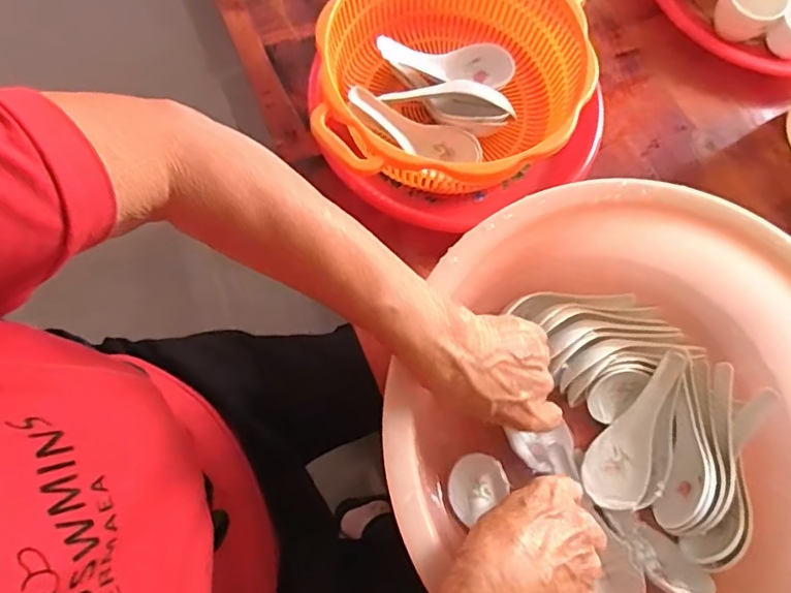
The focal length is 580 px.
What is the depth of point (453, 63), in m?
0.493
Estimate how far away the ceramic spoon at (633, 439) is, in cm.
42.7
